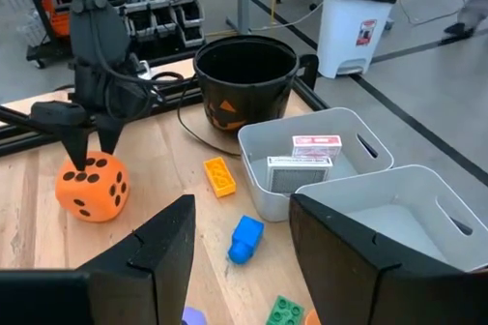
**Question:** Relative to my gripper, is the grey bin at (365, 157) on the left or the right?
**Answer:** right

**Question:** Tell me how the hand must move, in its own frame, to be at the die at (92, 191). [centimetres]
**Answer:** left 17.8 cm, down 14.8 cm, forward 29.4 cm

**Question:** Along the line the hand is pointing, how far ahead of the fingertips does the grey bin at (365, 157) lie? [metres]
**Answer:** 0.351 m

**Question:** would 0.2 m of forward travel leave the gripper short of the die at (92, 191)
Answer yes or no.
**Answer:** yes

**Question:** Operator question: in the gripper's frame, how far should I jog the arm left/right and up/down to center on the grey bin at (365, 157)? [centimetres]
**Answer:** right 22.8 cm, down 11.9 cm

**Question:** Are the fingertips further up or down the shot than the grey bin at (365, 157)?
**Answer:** down

